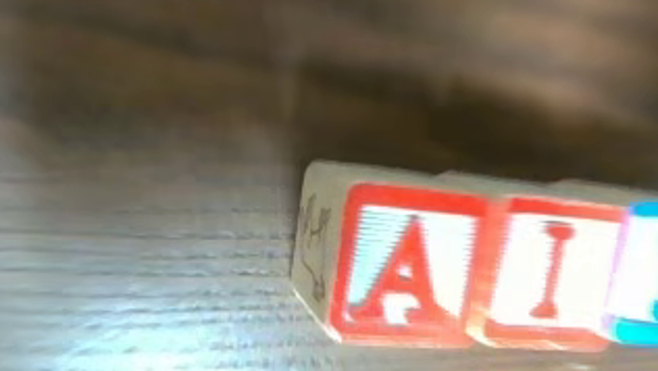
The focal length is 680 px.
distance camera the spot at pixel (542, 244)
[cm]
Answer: 13.0 centimeters.
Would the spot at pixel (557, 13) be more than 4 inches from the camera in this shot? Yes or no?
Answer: Yes.
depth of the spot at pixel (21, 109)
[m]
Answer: 0.129 meters.
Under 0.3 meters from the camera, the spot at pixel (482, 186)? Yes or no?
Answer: Yes.
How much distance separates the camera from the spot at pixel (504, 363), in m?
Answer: 0.168 meters.
